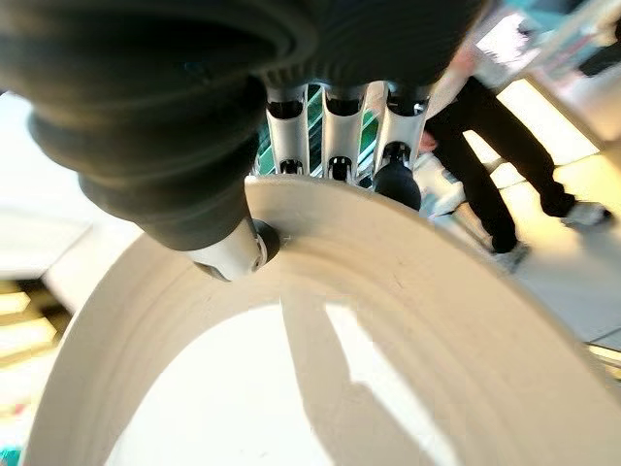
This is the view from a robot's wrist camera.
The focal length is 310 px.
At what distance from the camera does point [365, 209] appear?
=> 93mm
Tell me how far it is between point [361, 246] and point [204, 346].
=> 102mm
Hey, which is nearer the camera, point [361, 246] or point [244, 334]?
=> point [361, 246]
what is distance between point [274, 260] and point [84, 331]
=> 99mm
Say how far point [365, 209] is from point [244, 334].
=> 94mm
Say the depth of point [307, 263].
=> 125mm
